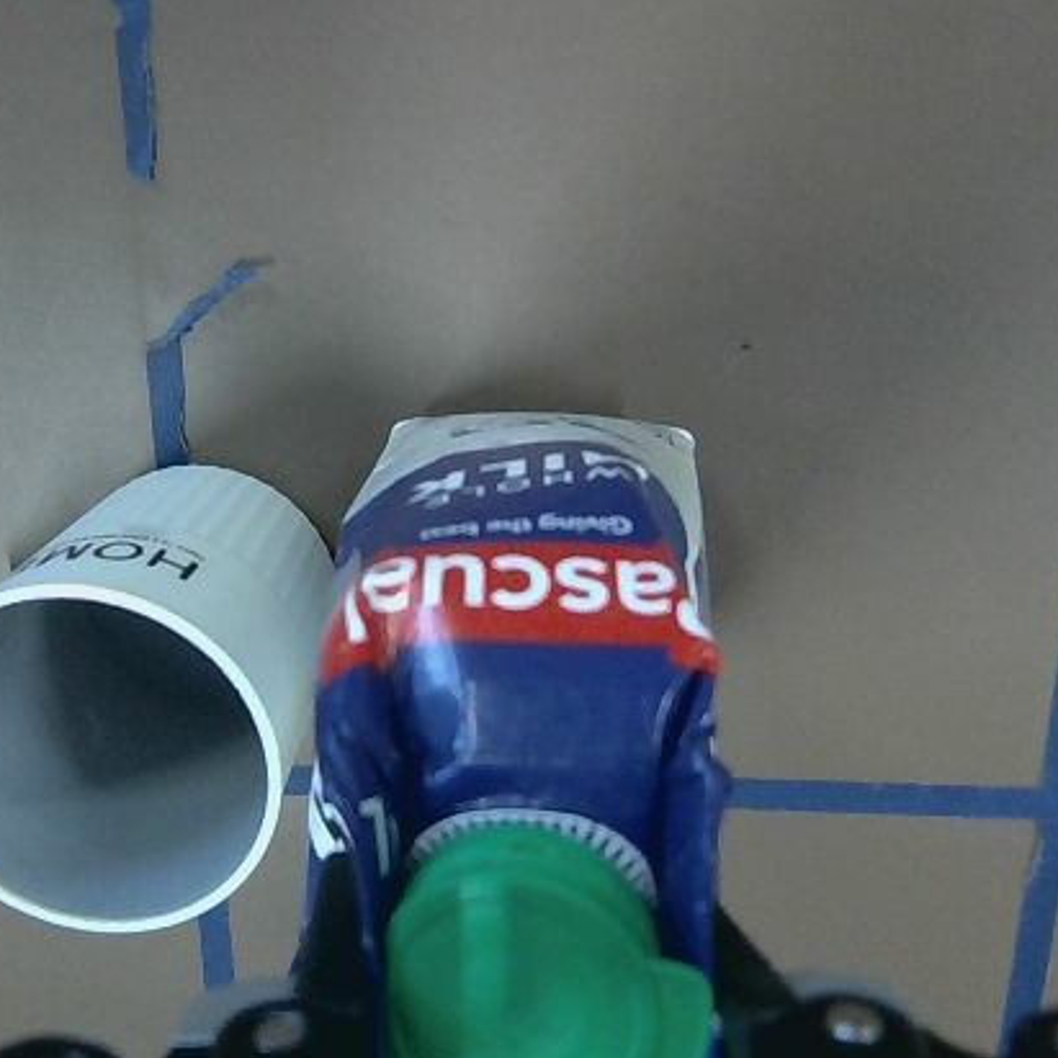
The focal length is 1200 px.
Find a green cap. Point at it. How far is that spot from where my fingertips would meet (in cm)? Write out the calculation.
Where the fingertips would meet: pixel (507, 920), depth ≈ 16.0 cm
Green cap: pixel (536, 997), depth ≈ 11.8 cm
Forward = object depth − fingertip depth = 11.8 − 16.0 = -4.2 cm
Right of the fingertips ≈ 0.0 cm
Down from the fingertips ≈ -0.7 cm
Total distance = √(forward² + right² + down²) = √((-4.2)² + 0.0² + (-0.7)²) = 4.3 cm
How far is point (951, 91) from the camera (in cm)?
27.9
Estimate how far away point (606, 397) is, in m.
0.310
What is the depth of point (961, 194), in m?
0.286
